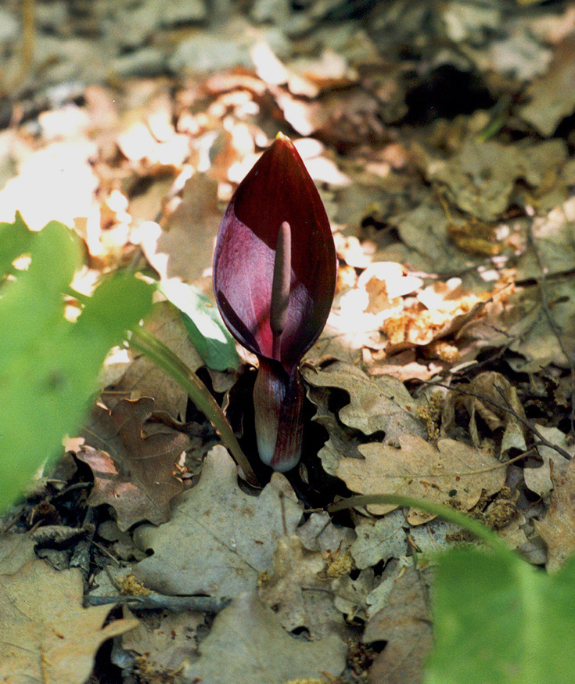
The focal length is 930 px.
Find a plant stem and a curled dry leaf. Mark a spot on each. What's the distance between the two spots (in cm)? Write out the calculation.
Plant stem: pixel (192, 392), depth ≈ 33.1 cm
Curled dry leaf: pixel (423, 473), depth ≈ 36.5 cm
Offset in the image plane ≈ 9.4 cm
Depth offset = 36.5 - 33.1 = 3.4 cm
Straight-line distance = sqrt(offset in the image plane^2 + depth offset^2) = sqrt(9.4^2 + 3.4^2) = 10.0 cm
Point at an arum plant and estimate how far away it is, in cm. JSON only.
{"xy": [277, 289], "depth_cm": 34.5}
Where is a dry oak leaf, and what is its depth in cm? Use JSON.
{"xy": [217, 533], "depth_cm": 35.2}
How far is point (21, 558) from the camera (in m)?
0.350
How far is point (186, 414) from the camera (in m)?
0.410
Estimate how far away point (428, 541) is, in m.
0.352
